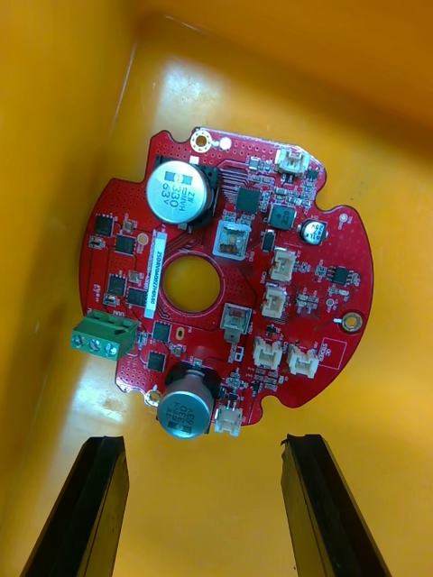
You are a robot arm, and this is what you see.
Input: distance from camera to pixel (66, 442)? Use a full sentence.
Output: Pixel (66, 442) has a depth from the camera of 13.4 centimeters.
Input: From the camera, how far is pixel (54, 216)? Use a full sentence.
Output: Relative to the camera, pixel (54, 216) sits at a depth of 9.4 centimeters.
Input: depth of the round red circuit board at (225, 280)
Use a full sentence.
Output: Looking through the camera, the round red circuit board at (225, 280) is about 11.0 centimeters away.
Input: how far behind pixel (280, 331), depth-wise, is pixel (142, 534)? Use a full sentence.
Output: Measured from the camera, pixel (142, 534) sits behind pixel (280, 331) by 3.6 centimeters.
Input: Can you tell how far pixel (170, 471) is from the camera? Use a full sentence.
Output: Pixel (170, 471) has a depth from the camera of 13.9 centimeters.
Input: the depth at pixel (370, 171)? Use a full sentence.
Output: Looking through the camera, pixel (370, 171) is about 10.9 centimeters away.
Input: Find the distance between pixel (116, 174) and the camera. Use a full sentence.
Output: Relative to the camera, pixel (116, 174) sits at a depth of 10.9 centimeters.
